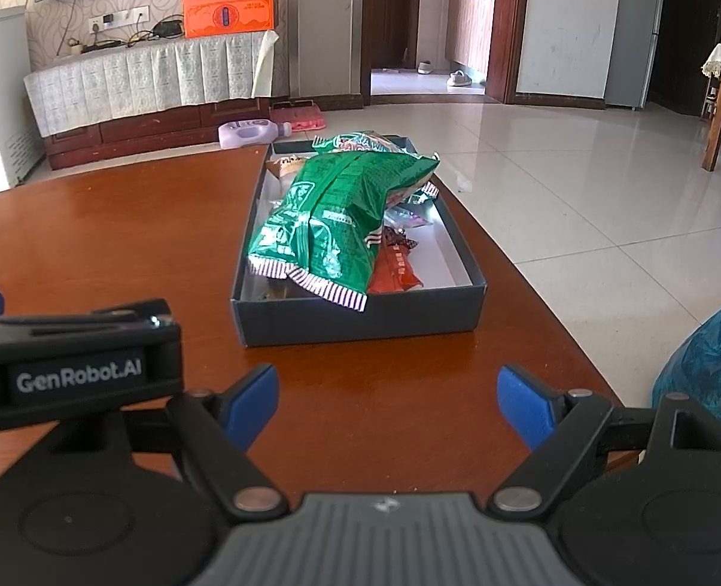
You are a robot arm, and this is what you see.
deeper object, the spot at pixel (400, 167) vs the spot at pixel (566, 5): spot at pixel (566, 5)
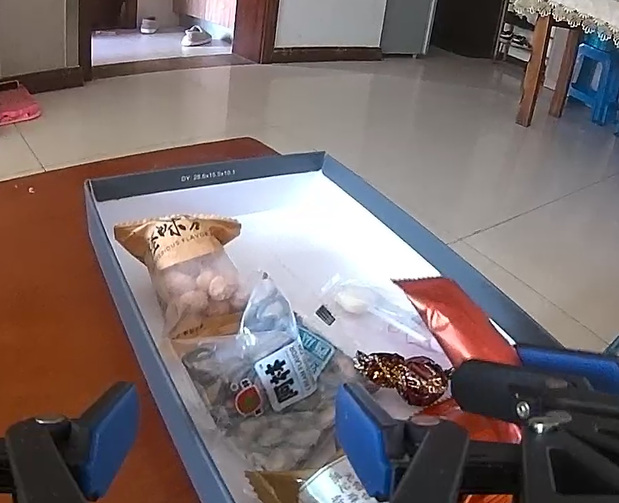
deeper object, the spot at pixel (602, 72) vs the spot at pixel (25, 228): spot at pixel (602, 72)
